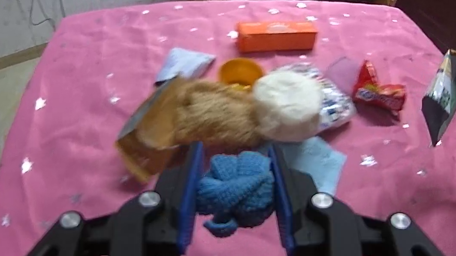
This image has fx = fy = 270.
A curtain drawn across the picture starting from the right side would cover which first, the white ball or the packet at x=441, y=97? Answer: the packet
If the gripper were directly over the red wrapper but should be over the white ball, which way should it shift to correct the error, left or right? Answer: left
If I tell a helper to swap the packet at x=441, y=97 with the tan furry toy, in which direction would they carry the packet at x=441, y=97 across the image, right or left? Answer: left
Suppose the red wrapper is moved to where the tan furry toy now sits. Which way does it go in the image, left or right? Answer: left
